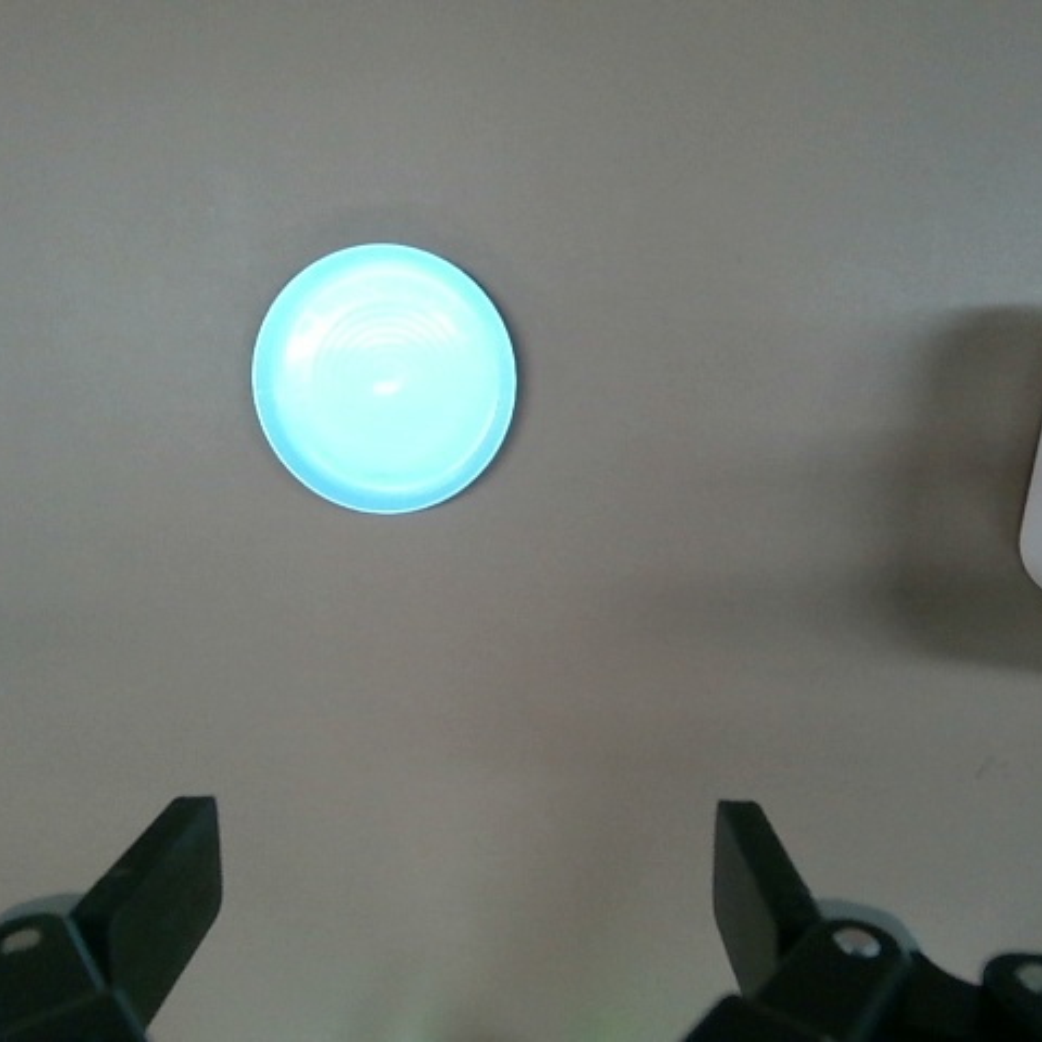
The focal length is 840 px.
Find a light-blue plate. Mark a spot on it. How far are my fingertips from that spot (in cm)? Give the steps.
Where the fingertips would meet: pixel (466, 848), depth ≈ 16.4 cm
Light-blue plate: pixel (385, 370), depth ≈ 58.9 cm
Ahead = object depth - fingertip depth = 58.9 - 16.4 = 42.5 cm
Right of the fingertips ≈ -8.3 cm
Down from the fingertips ≈ -17.4 cm
Total distance = √(ahead² + right² + down²) = √(42.5² + (-8.3)² + (-17.4)²) = 46.7 cm
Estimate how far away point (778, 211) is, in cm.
56.9
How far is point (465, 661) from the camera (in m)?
0.634
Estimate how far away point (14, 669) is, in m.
0.650
